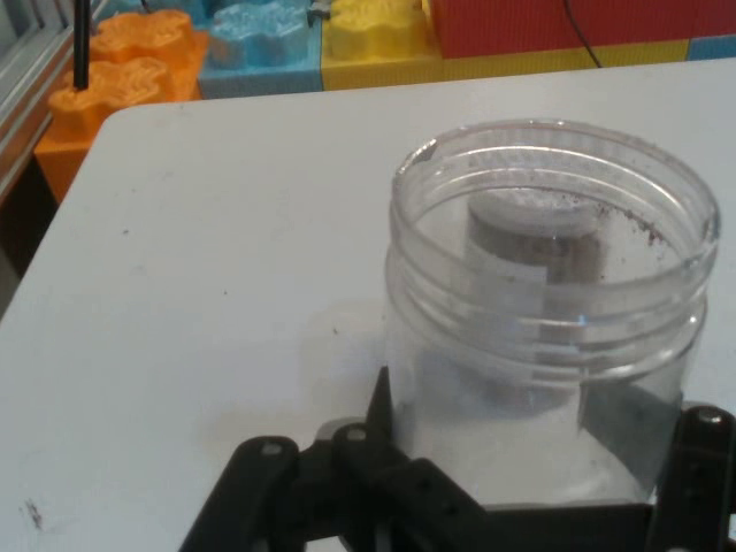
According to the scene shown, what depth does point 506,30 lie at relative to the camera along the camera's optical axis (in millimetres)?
802

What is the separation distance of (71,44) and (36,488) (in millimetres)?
654

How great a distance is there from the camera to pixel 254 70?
2.705 feet

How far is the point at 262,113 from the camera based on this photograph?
55.9 cm

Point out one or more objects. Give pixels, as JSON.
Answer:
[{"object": "jar", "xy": [551, 312]}]

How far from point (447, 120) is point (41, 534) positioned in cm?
38.5

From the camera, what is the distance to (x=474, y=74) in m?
0.831

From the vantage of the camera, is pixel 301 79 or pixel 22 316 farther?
pixel 301 79

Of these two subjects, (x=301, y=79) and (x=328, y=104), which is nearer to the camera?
(x=328, y=104)

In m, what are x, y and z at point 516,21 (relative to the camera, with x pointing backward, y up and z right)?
(-0.795, 0.288, 0.164)

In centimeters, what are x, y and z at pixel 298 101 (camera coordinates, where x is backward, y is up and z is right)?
(-57.1, 14.2, -6.0)

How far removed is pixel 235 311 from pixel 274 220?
0.277ft

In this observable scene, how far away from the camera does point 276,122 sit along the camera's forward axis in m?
0.547

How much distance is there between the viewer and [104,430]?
33.5 centimetres

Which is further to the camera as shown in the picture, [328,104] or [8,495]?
[328,104]

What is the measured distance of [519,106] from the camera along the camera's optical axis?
54.4 cm

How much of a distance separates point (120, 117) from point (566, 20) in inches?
20.06

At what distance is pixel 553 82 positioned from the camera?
57.1 cm
